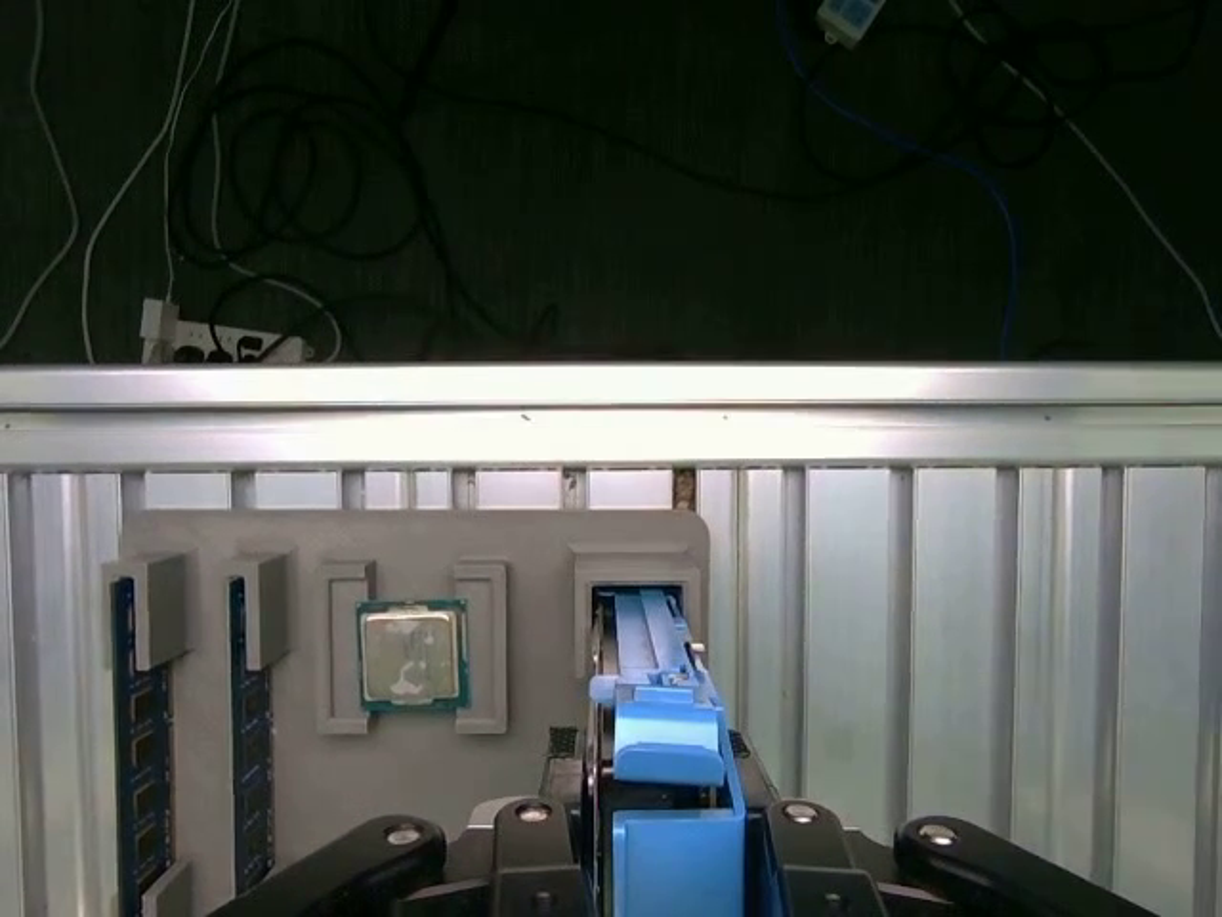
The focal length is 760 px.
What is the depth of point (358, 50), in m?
1.081
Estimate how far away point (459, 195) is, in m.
1.094
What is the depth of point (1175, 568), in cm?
28.2
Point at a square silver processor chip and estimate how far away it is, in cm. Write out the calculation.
Pixel: (409, 640)
Edge pixels: (411, 606), (411, 705)
Apparent size = 705 - 606 = 99 px
Real size ≈ 3.4 cm
Depth = focal length · real size / apparent size = 760 · 3.4 / 99 = 26.1 cm
